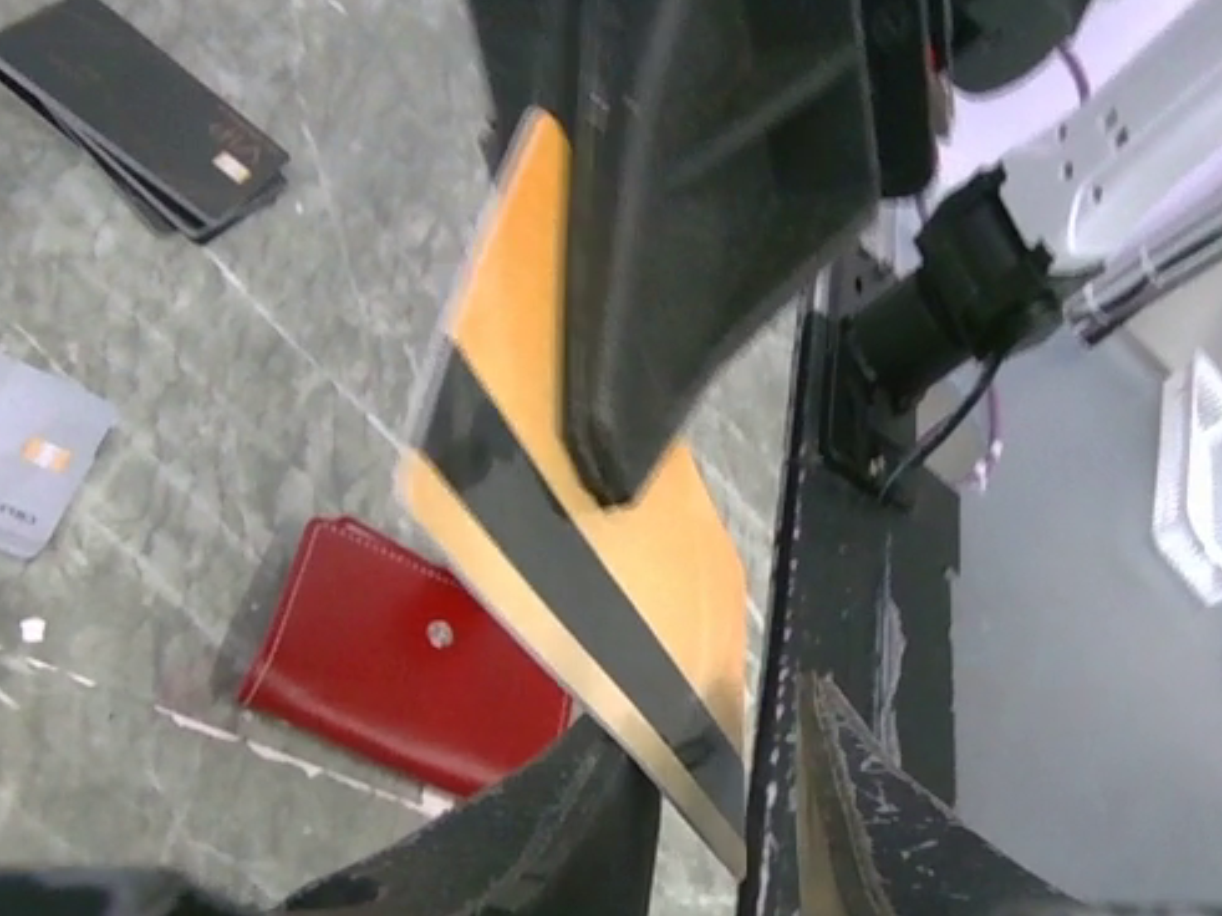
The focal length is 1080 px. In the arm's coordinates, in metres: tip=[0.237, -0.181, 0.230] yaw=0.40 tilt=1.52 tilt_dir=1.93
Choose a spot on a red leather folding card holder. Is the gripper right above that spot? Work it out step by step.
Red leather folding card holder: pixel (391, 668)
Where the gripper would land: (729, 700)
Gap right in the image ≈ 0.014 m (as if seen from straight overhead; perspective puts the point's pixel left of the landing spot)
Gap up in the image ≈ 0.102 m
Image right, in the arm's axes = (cos(yaw), sin(yaw)) = (cos(0.40), sin(0.40)) = (0.921, 0.389)
Image up, in the arm's axes = (-sin(yaw), cos(yaw)) = (-0.389, 0.921)
Move = gap right × image right + gap up × image up = 0.014 × (0.921, 0.389) + 0.102 × (-0.389, 0.921) = (-0.027, 0.099) m
New position = tip + move = (0.237, -0.181) + (-0.027, 0.099) = (0.210, -0.082) m
Distance to move = √((-0.027)² + 0.099²) = 0.103 m
Lined up (within 0.02 m)? 0.103 ≥ 0.02, so no
